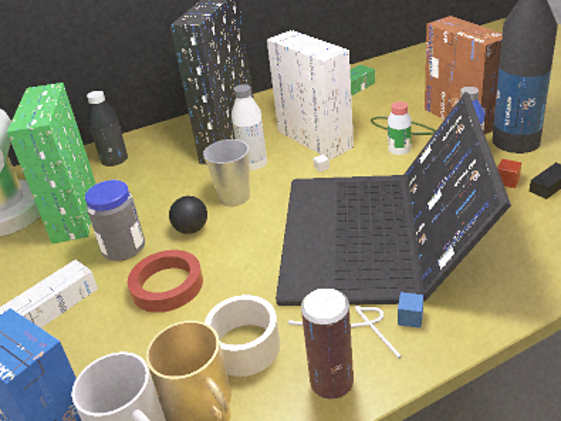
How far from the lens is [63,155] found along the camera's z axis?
0.960 meters

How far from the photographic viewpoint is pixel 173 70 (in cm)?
129.8

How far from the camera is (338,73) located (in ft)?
3.487

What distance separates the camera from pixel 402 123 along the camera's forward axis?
3.602ft

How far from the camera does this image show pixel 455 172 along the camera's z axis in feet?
2.871

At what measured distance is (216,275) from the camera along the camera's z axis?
3.038 feet

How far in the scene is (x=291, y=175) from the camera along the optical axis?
1.120m

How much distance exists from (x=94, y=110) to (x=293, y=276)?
0.537 meters

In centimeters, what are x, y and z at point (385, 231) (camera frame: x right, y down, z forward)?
(16.5, 3.1, 94.3)

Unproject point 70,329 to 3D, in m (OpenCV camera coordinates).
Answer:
(-0.291, 0.163, 0.871)

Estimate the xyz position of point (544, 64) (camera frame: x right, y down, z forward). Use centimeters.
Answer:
(45.0, -24.8, 99.5)

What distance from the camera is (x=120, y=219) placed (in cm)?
92.9

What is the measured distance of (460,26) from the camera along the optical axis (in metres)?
1.125
